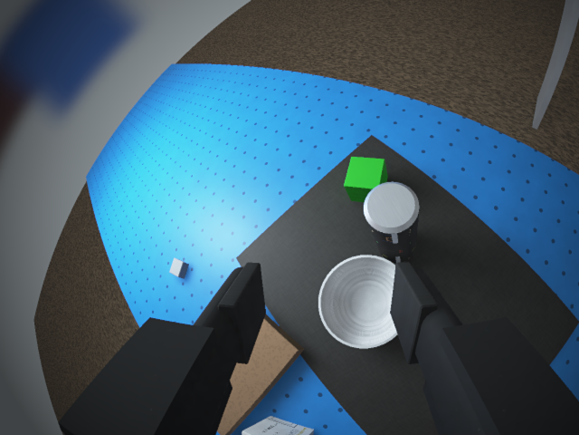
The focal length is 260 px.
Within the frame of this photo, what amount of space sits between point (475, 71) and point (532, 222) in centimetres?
176.7

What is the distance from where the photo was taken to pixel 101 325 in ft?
6.313

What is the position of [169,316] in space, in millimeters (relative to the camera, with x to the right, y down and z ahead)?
(-246, 196, 463)

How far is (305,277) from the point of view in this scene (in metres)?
0.376

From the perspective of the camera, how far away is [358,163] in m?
0.353

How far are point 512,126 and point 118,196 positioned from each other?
1963mm

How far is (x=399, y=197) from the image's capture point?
0.734ft

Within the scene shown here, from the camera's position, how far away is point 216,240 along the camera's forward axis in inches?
18.83

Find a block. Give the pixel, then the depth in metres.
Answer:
(365,177), 0.341 metres

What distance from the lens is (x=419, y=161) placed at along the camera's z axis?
368 mm

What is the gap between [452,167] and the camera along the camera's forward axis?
341 millimetres

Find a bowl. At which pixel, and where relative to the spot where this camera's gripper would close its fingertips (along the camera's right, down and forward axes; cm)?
[359,302], offset (7.6, 8.3, 22.0)

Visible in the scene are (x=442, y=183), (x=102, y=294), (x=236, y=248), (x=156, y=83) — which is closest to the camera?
(x=442, y=183)

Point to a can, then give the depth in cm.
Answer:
(393, 219), 21.9 cm

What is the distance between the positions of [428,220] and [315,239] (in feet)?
0.558

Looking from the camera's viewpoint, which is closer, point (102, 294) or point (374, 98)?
point (374, 98)

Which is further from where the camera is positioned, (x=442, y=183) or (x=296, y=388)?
(x=442, y=183)

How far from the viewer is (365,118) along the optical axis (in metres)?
0.444

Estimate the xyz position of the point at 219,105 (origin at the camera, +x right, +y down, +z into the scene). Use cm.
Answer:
(-20.3, -31.0, 67.0)

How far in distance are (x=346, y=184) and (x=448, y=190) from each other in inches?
6.15
